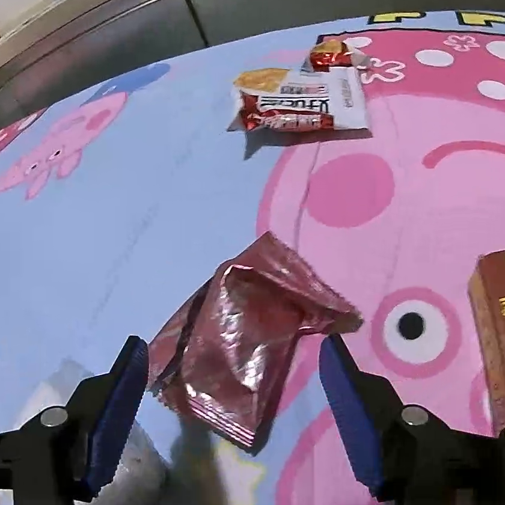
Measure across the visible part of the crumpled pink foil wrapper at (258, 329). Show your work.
Physical size ≈ 7.0 cm
Endpoints: (189, 414), (311, 266)
Apparent size = √((311 − 189)² + (414 − 266)²) = 192 px
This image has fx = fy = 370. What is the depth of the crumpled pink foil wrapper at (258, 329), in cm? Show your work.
Depth = focal length × physical size ÷ apparent size = 370 × 7.0 ÷ 192 = 13.5 cm
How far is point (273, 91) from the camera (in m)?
0.21
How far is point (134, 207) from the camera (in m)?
0.23
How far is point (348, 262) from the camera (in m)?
0.15
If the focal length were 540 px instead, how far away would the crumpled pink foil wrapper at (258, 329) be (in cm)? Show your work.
Depth = focal length × physical size ÷ apparent size = 540 × 7.0 ÷ 192 = 19.7 cm
